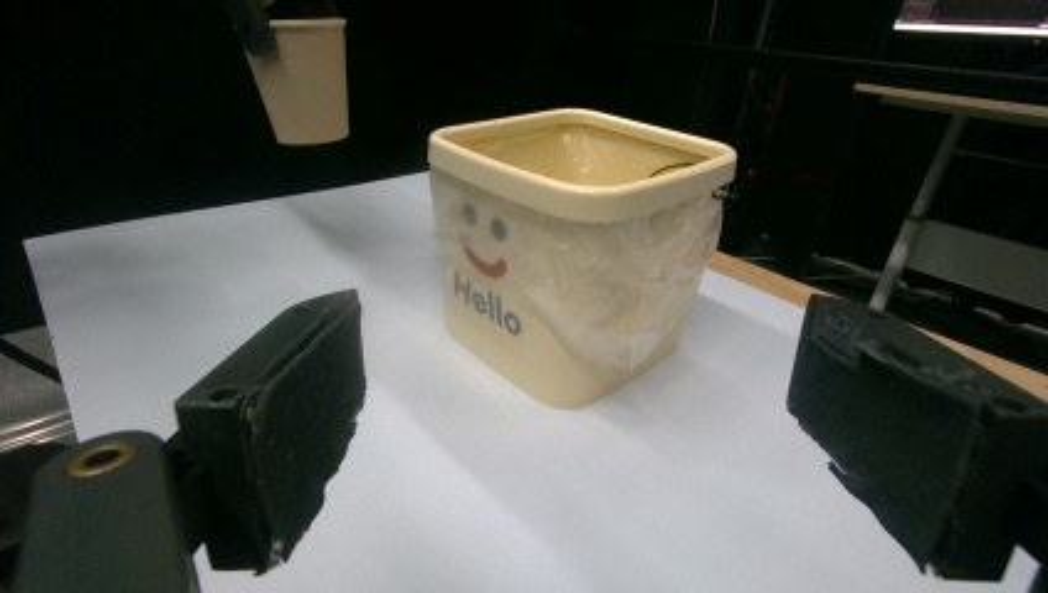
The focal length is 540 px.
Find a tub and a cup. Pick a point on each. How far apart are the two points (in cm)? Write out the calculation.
Tub: pixel (574, 248), depth ≈ 28.4 cm
Cup: pixel (305, 82), depth ≈ 37.1 cm
Offset across the image ≈ 21.7 cm
Depth offset = 37.1 - 28.4 = 8.7 cm
Total distance = √(offset across the image² + depth offset²) = √(21.7² + 8.7²) = 23.4 cm
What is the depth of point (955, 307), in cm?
184.7
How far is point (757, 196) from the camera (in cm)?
218.1
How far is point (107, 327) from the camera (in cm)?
39.4
